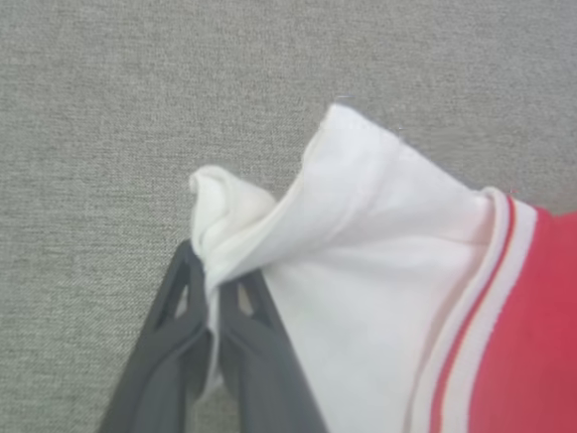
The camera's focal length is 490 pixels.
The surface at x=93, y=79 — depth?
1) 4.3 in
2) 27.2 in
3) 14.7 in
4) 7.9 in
4)
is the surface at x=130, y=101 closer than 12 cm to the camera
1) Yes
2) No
2)
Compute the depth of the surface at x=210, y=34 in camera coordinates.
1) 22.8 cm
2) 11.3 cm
1)
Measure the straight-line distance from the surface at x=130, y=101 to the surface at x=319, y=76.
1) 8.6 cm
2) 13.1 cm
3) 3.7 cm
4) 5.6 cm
1)
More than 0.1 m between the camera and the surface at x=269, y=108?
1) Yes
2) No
1)
